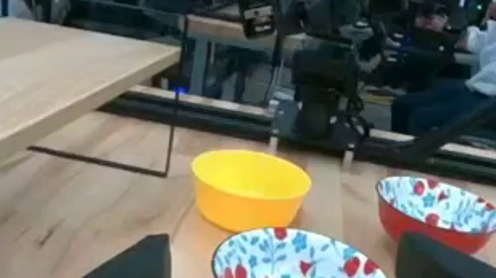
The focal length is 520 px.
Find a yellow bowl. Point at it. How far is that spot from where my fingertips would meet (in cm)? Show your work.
Where the fingertips would meet: pixel (289, 260), depth ≈ 11.0 cm
Yellow bowl: pixel (272, 180), depth ≈ 56.7 cm
Ahead = object depth - fingertip depth = 56.7 - 11.0 = 45.7 cm
Right of the fingertips ≈ 2.4 cm
Down from the fingertips ≈ -0.7 cm
Distance = √(ahead² + right² + down²) = √(45.7² + 2.4² + (-0.7)²) = 45.8 cm
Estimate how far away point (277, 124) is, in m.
0.756
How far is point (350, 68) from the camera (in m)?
0.685
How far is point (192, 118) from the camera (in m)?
0.772
